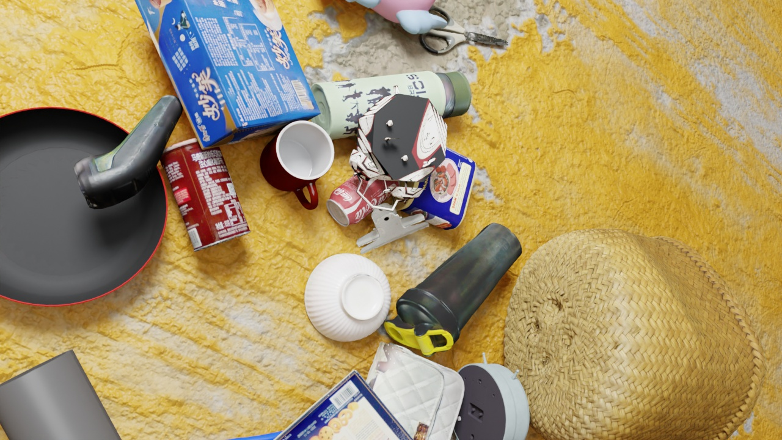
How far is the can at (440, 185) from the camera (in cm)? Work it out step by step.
Edges: (472, 160), (427, 221)
Real size across the line of sight ≈ 11.0 cm
Size in the image = sqrt((472 - 427)^2 + (221 - 160)^2) = 76 px
Focal length ≈ 560 px
Depth = focal length * real size / size in the image = 560 * 11.0 / 76 = 81.1 cm
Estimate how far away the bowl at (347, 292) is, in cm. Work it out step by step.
Edges: (347, 253), (347, 342)
Real size across the line of sight ≈ 11.5 cm
Size in the image = 342 - 253 = 89 px
Depth = focal length * real size / size in the image = 560 * 11.5 / 89 = 72.4 cm
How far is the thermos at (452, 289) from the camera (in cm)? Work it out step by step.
Edges: (499, 224), (408, 347)
Real size across the line of sight ≈ 21.5 cm
Size in the image = sqrt((499 - 408)^2 + (347 - 224)^2) = 153 px
Depth = focal length * real size / size in the image = 560 * 21.5 / 153 = 78.7 cm
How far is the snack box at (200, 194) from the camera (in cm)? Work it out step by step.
Edges: (184, 140), (222, 242)
Real size across the line of sight ≈ 12.7 cm
Size in the image = sqrt((222 - 184)^2 + (242 - 140)^2) = 109 px
Depth = focal length * real size / size in the image = 560 * 12.7 / 109 = 65.2 cm
